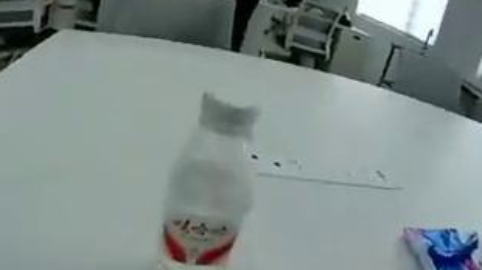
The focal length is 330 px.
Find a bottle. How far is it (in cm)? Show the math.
Location: (207, 197)
Edges: (168, 191), (244, 214)
Span in pixels = sqrt((244 - 168)**2 + (214 - 191)**2) = 79 px
Actual span ~ 4.7 cm
Distance from the camera = focal length * actual span / span in pixels = 330 * 4.7 / 79 = 19.6 cm
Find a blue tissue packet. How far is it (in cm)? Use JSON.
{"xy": [450, 255], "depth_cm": 31.4}
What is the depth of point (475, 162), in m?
0.679
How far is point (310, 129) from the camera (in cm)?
58.4
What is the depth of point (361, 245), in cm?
34.4
